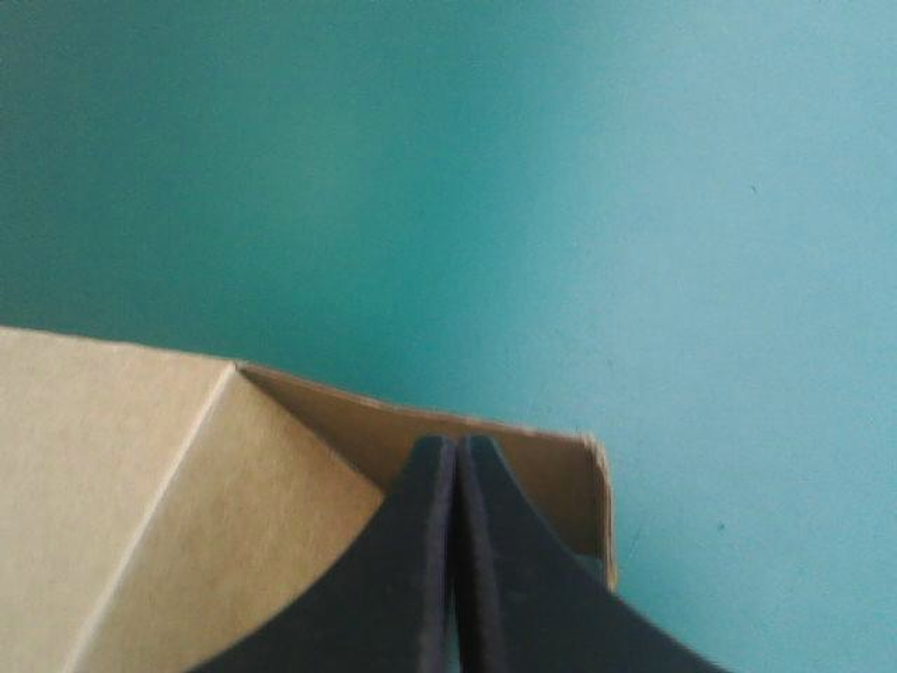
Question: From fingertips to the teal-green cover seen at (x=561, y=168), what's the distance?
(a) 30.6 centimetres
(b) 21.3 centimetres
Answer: (a)

